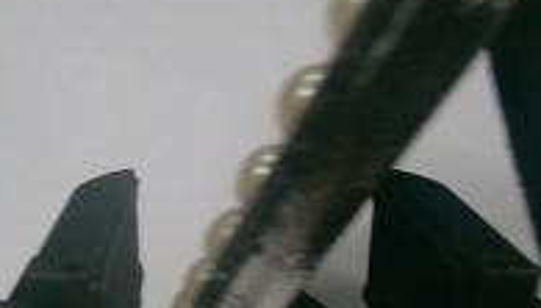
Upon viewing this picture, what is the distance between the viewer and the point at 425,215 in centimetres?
8.7

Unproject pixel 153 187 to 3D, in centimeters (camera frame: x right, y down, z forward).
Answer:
(-4.3, 1.2, 22.1)

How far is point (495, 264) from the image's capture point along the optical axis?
0.245 ft

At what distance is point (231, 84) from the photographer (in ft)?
0.889

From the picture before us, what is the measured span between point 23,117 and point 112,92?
4.1 centimetres

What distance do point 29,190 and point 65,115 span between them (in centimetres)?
4.7

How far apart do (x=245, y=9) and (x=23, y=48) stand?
118mm

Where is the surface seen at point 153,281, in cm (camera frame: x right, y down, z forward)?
(-3.7, 4.0, 18.7)

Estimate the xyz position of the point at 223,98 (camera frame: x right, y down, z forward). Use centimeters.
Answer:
(-2.1, -2.4, 26.4)

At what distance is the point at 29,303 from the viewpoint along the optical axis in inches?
2.65

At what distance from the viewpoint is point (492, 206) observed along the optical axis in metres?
0.215

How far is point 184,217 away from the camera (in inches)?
8.21

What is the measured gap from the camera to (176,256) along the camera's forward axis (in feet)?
0.641

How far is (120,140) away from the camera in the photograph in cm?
24.2

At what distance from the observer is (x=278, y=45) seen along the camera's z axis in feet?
0.975

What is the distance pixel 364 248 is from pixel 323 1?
0.175 meters
